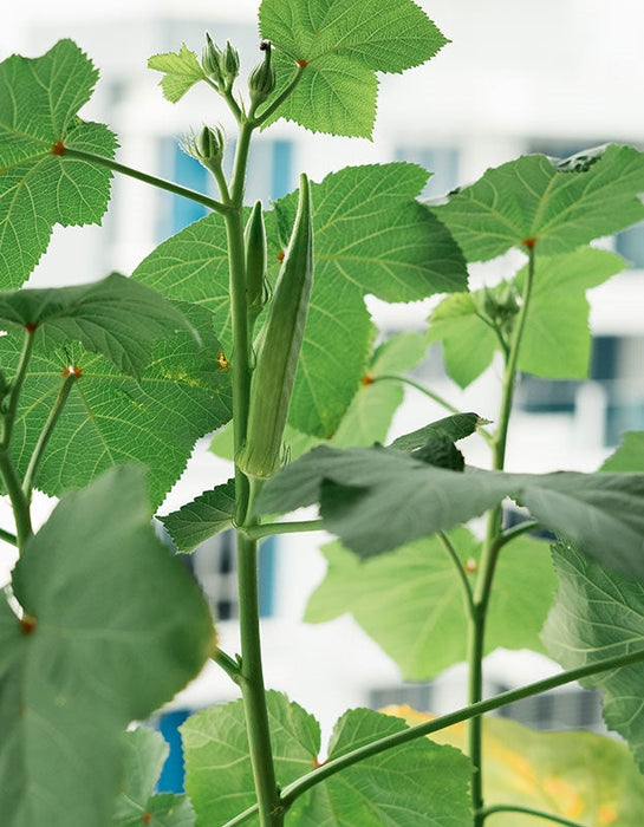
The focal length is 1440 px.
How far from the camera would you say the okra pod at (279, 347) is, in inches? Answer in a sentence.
From the viewpoint of this photo, the okra pod at (279, 347) is 25.0in away.
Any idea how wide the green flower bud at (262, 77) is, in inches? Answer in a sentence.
The green flower bud at (262, 77) is approximately 0.4in in width.
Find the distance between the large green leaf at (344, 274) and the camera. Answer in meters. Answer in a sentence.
The depth of the large green leaf at (344, 274) is 0.800m.
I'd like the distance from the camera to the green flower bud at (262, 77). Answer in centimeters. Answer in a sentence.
In this image, the depth of the green flower bud at (262, 77) is roughly 65.0cm.
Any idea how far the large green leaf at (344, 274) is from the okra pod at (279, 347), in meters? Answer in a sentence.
Measured in 3D, the distance from the large green leaf at (344, 274) to the okra pod at (279, 347) is 0.175m.
